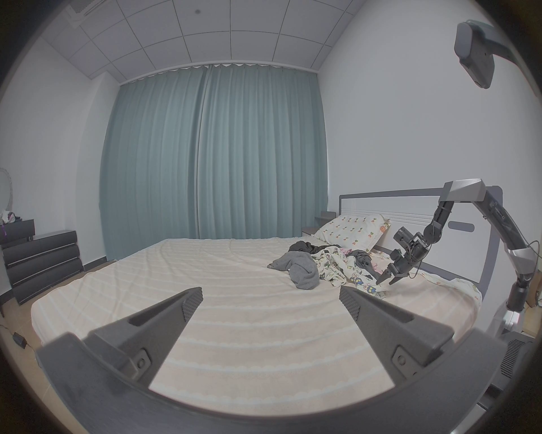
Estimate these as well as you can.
Q1. Give me the range from the camera to the point at (248, 82). Use meters. Return JSON.
A1. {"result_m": 1.59}

Q2. What's the distance from my viewpoint to the point at (311, 158) (meters)? Return JSON.
A2. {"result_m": 1.83}

Q3. What's the depth of the point at (292, 198) in this frame (meters)? Return JSON.
A3. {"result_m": 1.82}

Q4. Guess how far the point at (214, 150) is from the lens. Use meters. Return JSON.
A4. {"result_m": 1.61}

Q5. camera to the point at (197, 91) distance pls
Use meters. Return JSON.
A5. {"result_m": 1.47}

Q6. Report the depth value at the point at (270, 93). Use meters. Return JSON.
A6. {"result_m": 1.65}

